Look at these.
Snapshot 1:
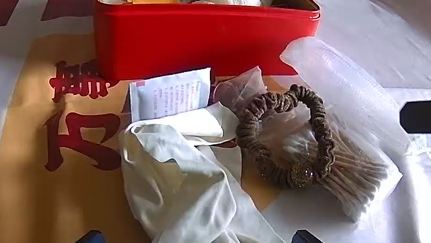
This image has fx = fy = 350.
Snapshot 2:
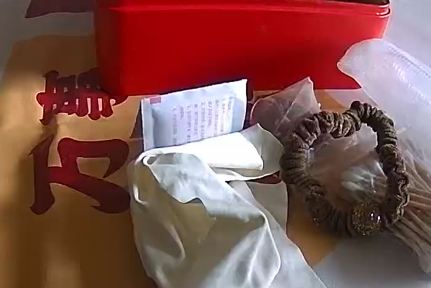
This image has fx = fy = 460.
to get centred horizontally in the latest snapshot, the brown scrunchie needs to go left.
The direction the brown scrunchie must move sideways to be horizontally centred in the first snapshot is left.
